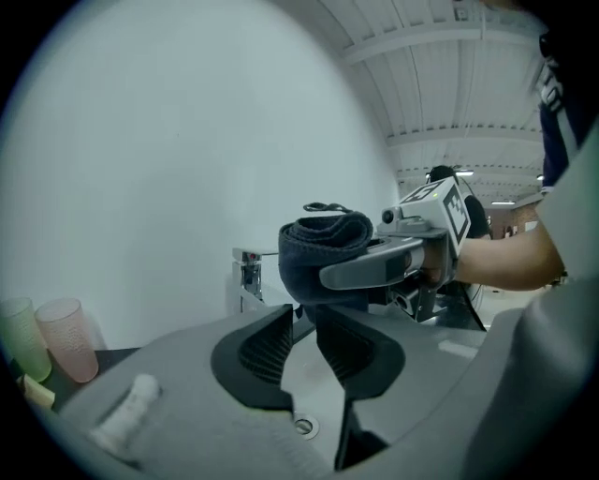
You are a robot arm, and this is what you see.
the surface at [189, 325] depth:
0.200 m
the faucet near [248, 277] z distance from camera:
0.218 m
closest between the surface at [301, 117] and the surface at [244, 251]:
the surface at [244, 251]
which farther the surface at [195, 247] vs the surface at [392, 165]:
the surface at [392, 165]
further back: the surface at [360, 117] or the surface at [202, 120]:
the surface at [360, 117]
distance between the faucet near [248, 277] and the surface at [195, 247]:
0.116 m
